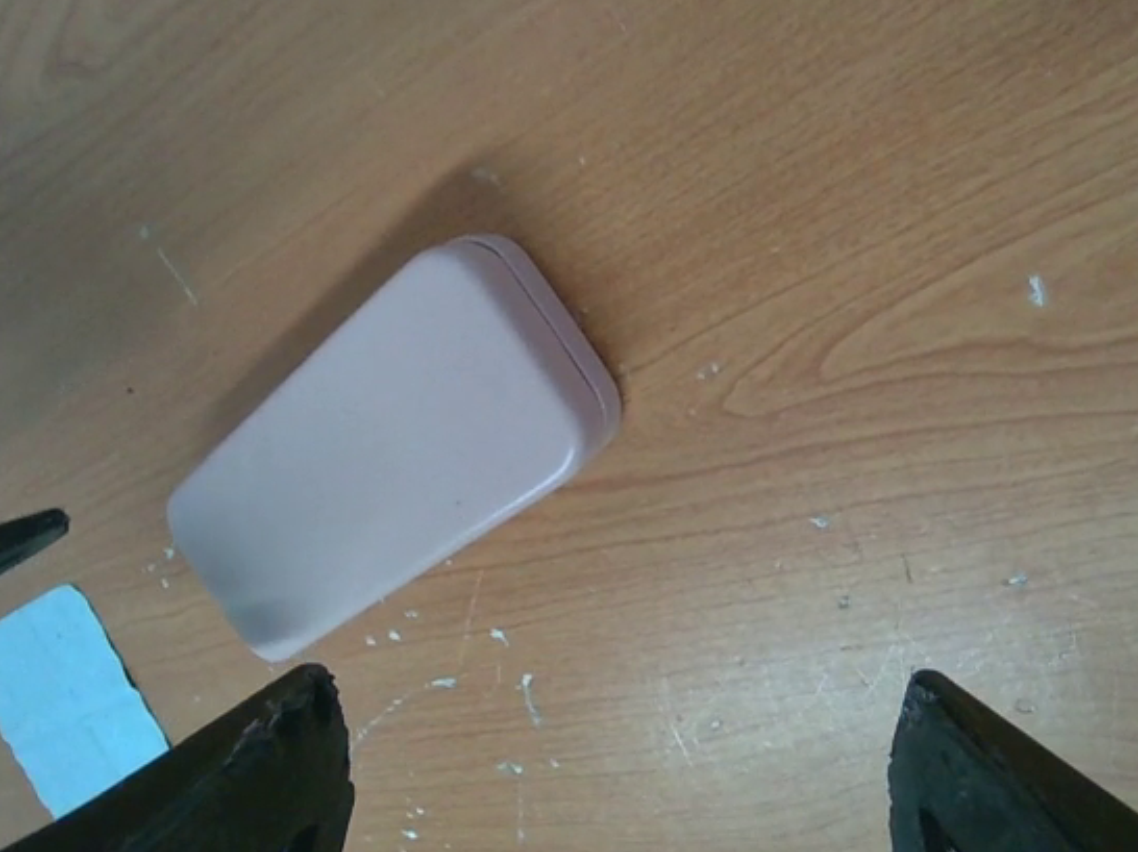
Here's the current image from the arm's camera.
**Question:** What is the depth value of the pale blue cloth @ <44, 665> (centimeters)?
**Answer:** about 40.0 cm

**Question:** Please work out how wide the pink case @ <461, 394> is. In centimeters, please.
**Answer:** about 6.8 cm

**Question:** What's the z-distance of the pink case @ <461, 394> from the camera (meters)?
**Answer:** about 0.209 m

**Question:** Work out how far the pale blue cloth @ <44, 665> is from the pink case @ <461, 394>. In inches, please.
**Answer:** about 13.1 in

